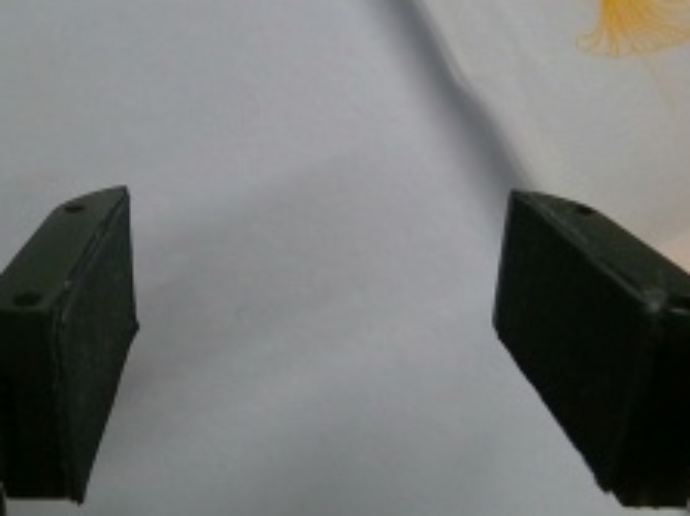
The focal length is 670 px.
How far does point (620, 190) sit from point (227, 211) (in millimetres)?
102

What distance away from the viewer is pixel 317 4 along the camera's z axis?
0.164 meters

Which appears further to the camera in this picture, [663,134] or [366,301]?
[663,134]

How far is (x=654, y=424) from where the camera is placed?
79mm

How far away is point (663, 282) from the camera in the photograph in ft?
0.263

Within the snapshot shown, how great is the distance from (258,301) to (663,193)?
0.370ft

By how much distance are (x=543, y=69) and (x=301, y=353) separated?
0.102 metres

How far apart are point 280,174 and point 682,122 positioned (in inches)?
4.58

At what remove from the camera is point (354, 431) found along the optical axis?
0.140m

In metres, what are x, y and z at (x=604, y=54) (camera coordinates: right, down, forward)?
(0.070, -0.056, 0.193)

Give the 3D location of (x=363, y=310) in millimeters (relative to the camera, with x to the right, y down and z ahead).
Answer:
(3, 11, 147)

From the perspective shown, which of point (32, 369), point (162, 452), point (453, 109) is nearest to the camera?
point (32, 369)

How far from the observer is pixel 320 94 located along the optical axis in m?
0.157

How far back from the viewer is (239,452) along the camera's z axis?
0.430 feet

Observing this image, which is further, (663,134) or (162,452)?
(663,134)

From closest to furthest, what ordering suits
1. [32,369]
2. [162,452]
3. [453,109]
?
[32,369]
[162,452]
[453,109]

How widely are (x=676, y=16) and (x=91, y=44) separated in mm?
168

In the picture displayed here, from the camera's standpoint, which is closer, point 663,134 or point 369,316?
point 369,316

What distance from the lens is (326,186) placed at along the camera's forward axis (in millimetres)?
152

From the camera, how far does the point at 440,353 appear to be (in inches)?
5.94

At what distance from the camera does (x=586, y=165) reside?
0.178 metres

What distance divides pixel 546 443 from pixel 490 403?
1.5cm

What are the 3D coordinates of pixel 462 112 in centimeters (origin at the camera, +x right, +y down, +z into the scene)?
(2.8, -3.6, 17.0)
